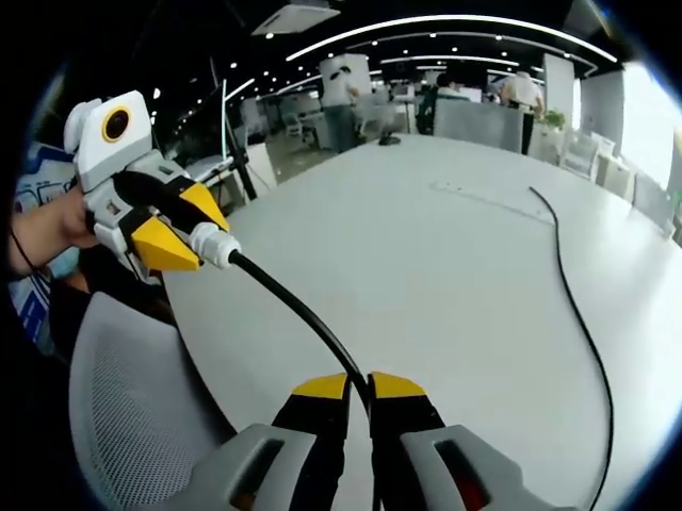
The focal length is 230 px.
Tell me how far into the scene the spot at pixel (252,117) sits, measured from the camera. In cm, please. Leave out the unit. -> 408.0
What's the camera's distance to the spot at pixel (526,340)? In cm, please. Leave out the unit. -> 18.9
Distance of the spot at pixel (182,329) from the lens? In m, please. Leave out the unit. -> 0.279
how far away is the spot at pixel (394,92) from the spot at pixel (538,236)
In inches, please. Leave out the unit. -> 144.2
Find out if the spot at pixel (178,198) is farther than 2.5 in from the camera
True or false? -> true
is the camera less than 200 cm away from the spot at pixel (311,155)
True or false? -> false
